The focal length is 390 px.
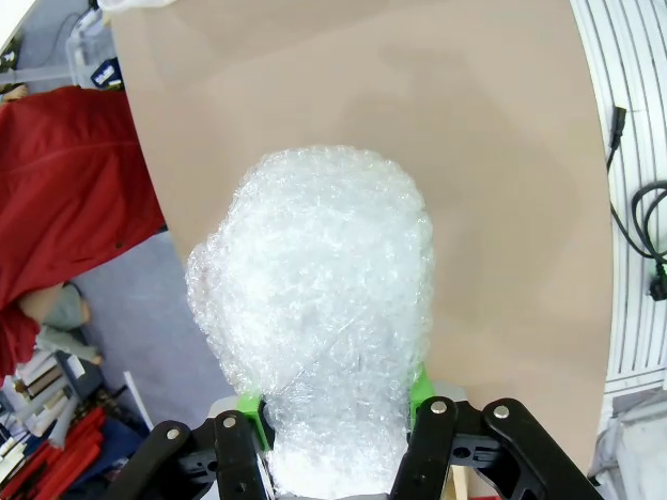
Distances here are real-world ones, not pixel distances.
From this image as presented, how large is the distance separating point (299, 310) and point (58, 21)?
2.438 metres

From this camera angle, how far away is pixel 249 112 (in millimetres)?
458

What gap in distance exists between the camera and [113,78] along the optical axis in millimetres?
1484

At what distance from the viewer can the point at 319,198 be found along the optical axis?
0.115 m

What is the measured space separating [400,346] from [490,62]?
14.55 inches

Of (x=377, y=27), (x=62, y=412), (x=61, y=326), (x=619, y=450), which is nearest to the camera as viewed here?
(x=377, y=27)

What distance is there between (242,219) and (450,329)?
42.1 cm

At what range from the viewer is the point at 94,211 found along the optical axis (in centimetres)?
56.0

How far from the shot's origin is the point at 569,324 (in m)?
0.431

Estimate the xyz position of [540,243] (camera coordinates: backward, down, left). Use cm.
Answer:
(-41.1, -0.9, -24.2)

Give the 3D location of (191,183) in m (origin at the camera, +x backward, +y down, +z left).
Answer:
(-0.519, -0.095, 0.199)

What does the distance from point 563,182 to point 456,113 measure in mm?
143

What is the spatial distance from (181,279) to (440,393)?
189.0 centimetres

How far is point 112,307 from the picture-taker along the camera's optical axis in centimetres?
209.5

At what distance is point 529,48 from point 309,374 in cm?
40.5

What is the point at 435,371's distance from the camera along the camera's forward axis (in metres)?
0.512

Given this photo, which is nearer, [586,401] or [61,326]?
[586,401]

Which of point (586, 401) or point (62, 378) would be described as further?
point (62, 378)

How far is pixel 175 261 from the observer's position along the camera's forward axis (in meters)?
1.791

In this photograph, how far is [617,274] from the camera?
50.6cm

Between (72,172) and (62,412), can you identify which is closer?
(72,172)

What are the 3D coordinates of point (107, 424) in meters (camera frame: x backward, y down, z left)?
(-2.460, 1.357, 1.765)

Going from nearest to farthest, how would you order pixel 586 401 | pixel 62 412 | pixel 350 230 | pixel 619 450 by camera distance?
pixel 350 230 < pixel 586 401 < pixel 619 450 < pixel 62 412
